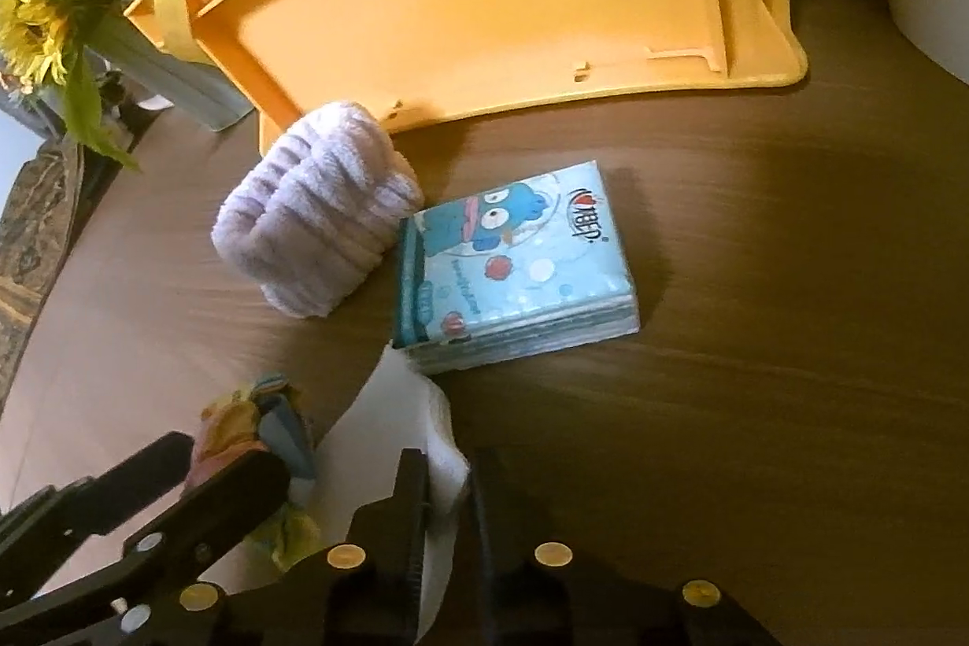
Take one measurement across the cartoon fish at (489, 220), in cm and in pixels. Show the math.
True size: about 4.0 cm
Edge pixels: (423, 239), (547, 204)
Apparent size = sqrt((547 - 423)^2 + (239 - 204)^2) = 129 px
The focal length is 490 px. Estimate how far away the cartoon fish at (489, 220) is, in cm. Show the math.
Depth = focal length * true size / apparent size = 490 * 4.0 / 129 = 15.2 cm
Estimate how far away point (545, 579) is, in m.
0.07
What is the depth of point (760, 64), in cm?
13.5
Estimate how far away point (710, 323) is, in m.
0.12
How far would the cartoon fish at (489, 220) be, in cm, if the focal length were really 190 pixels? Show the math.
Depth = focal length * true size / apparent size = 190 * 4.0 / 129 = 5.9 cm
